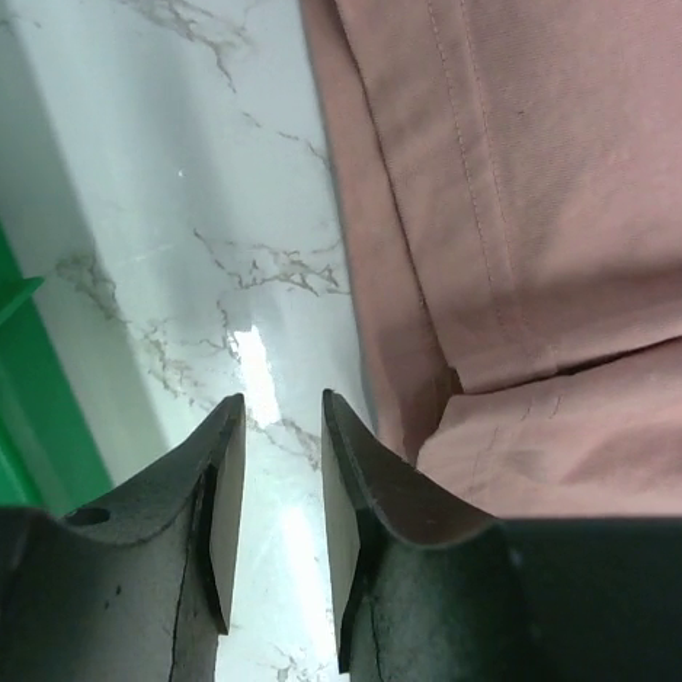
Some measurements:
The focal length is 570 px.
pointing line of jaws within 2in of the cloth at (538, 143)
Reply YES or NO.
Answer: NO
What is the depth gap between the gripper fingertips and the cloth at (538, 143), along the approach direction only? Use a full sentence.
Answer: Along where the gripper points, the separation between its tips and the cloth at (538, 143) is 54mm.
